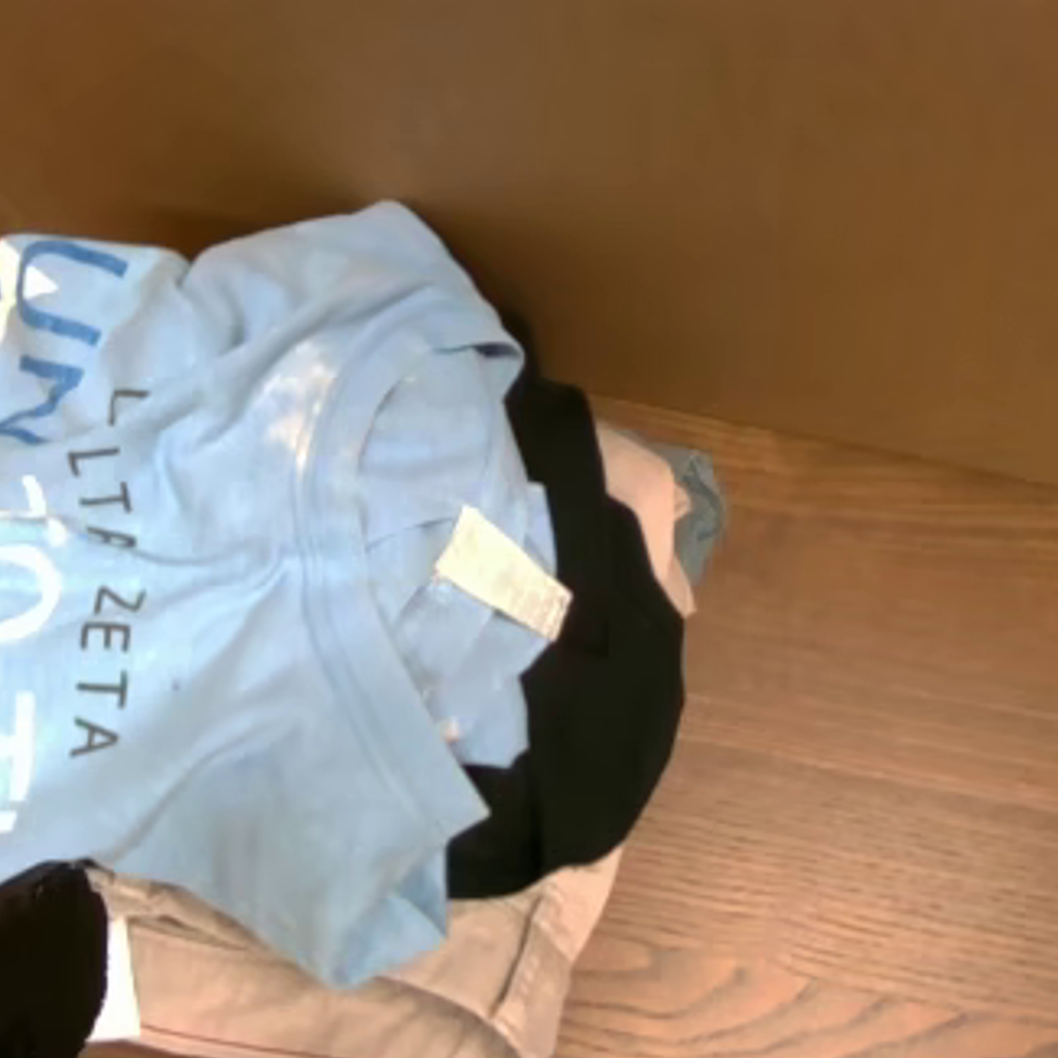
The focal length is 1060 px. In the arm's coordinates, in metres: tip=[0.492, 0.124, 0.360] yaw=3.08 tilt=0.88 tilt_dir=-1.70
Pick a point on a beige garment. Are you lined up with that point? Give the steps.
Beige garment: at (447, 1030)
Spot straight below the gripper: (535, 993)
Offset right in the picture ≈ -0.030 m
Offset up in the picture ≈ -0.013 m
Picture right, in the arm's axes = (cos(yaw), sin(yaw)) = (cos(3.08), sin(3.08)) = (-0.998, 0.062)
Picture up, in the arm's axes = (-sin(yaw), cos(yaw)) = (-0.062, -0.998)
Move = offset right × picture right + offset up × picture up = -0.030 × (-0.998, 0.062) + (-0.013) × (-0.062, -0.998) = (0.031, 0.011) m
New position = tip + move = (0.492, 0.124) + (0.031, 0.011) = (0.523, 0.135) m
Length of the move = √(0.031² + 0.011²) = 0.033 m
Lined up (within 0.02 m)? 0.033 ≥ 0.02, so no
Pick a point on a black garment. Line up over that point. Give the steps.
Black garment: at (568, 795)
Spot straight below the gripper: (535, 993)
Offset right in the picture ≈ 0.008 m
Offset up in the picture ≈ 0.061 m
Picture right, in the arm's axes = (cos(yaw), sin(yaw)) = (cos(3.08), sin(3.08)) = (-0.998, 0.062)
Picture up, in the arm's axes = (-sin(yaw), cos(yaw)) = (-0.062, -0.998)
Move = offset right × picture right + offset up × picture up = 0.008 × (-0.998, 0.062) + 0.061 × (-0.062, -0.998) = (-0.012, -0.060) m
New position = tip + move = (0.492, 0.124) + (-0.012, -0.060) = (0.480, 0.064) m
Length of the move = √((-0.012)² + (-0.060)²) = 0.061 m
Already lined up (within 0.02 m)? 0.061 ≥ 0.02, so no
